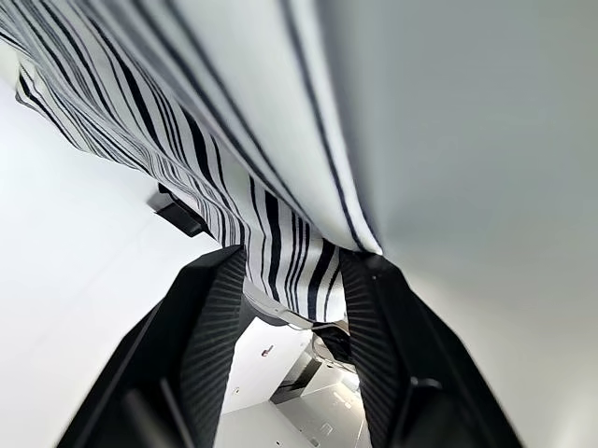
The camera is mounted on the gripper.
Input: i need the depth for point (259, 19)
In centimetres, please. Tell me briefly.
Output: Point (259, 19) has a depth from the camera of 6.8 cm.
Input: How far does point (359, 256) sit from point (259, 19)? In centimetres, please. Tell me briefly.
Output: The actual distance between point (259, 19) and point (359, 256) is close to 6.7 cm.
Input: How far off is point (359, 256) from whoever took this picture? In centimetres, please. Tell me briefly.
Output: Point (359, 256) lies at roughly 8.7 cm from the camera.
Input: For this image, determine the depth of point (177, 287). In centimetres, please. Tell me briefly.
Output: In this image, the depth of point (177, 287) is roughly 7.0 cm.
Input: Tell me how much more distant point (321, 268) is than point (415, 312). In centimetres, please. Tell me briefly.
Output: Along the optical axis, point (321, 268) is offset behind point (415, 312) by 4.8 cm.
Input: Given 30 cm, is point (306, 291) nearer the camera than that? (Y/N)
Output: Y.
